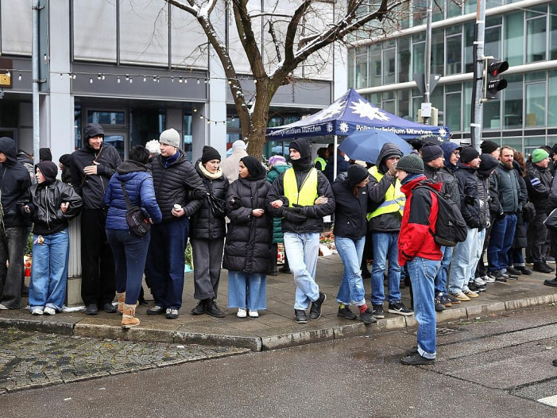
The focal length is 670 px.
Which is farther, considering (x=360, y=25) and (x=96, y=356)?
(x=360, y=25)

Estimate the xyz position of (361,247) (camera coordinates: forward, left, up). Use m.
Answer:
(7.79, -0.97, -0.45)

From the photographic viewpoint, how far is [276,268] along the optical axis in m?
10.8

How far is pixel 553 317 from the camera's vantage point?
8.56 meters

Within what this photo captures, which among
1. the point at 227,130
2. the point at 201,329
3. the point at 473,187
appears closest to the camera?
the point at 201,329

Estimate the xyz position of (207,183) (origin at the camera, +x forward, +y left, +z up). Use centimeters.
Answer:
(768, 82, 29)

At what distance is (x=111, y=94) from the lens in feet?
59.0

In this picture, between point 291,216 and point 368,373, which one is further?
point 291,216

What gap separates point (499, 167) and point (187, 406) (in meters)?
7.15

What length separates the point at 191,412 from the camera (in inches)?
195

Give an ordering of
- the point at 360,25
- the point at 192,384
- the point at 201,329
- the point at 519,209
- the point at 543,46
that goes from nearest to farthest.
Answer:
the point at 192,384 → the point at 201,329 → the point at 519,209 → the point at 360,25 → the point at 543,46

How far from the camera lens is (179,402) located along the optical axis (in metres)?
5.16

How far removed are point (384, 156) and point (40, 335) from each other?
440 cm

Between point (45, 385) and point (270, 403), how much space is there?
76.7 inches

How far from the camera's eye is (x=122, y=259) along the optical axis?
7.31 meters

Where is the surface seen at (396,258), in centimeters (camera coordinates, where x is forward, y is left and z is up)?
(818, -144, -61)

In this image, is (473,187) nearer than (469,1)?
Yes

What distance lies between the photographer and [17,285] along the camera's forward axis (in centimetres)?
802

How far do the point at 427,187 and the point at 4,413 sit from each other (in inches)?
159

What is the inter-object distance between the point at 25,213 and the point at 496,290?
6676 millimetres

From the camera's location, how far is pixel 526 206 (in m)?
11.1

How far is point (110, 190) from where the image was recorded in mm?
7091

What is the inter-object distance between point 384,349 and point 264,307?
1593mm
